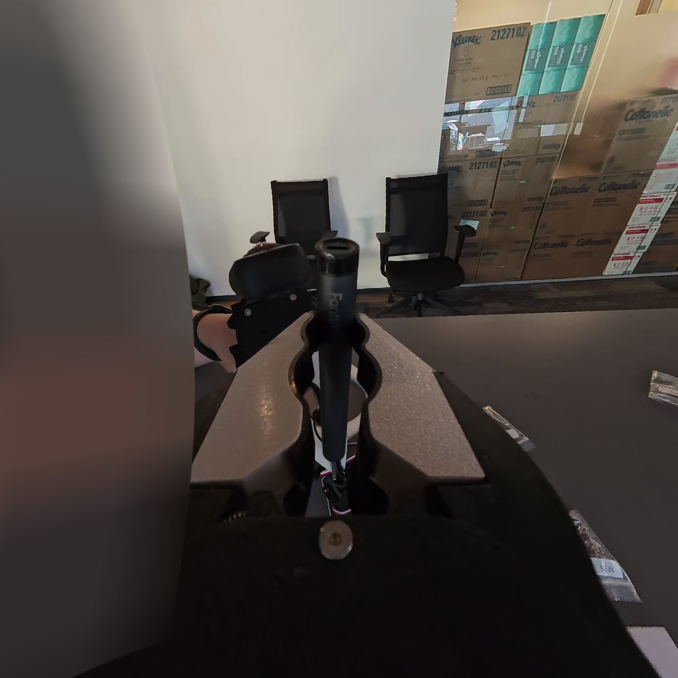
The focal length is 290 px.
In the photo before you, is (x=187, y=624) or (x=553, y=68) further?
(x=553, y=68)

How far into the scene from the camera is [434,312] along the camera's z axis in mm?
2358

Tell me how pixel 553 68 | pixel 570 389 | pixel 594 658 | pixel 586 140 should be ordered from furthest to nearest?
pixel 586 140
pixel 553 68
pixel 570 389
pixel 594 658

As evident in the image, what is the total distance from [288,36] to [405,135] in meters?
0.89

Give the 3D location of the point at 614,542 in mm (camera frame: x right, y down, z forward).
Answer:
(221, 163, 230)

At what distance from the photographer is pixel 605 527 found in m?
0.24

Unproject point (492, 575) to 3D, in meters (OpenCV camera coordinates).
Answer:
(0.024, 0.038, 0.046)

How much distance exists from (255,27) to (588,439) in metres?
2.48

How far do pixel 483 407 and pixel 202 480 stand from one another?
348 mm

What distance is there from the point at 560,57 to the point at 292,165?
1.79 meters

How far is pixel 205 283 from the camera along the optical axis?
104.52 inches

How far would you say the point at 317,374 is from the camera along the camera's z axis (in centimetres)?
22.0

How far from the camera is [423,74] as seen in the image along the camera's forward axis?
1.77 meters

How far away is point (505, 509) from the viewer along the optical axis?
5.8 centimetres

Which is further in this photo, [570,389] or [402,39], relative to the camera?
[402,39]

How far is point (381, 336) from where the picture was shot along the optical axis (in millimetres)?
112

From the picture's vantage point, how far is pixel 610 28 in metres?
1.68

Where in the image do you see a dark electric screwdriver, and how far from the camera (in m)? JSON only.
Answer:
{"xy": [333, 367], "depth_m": 0.143}
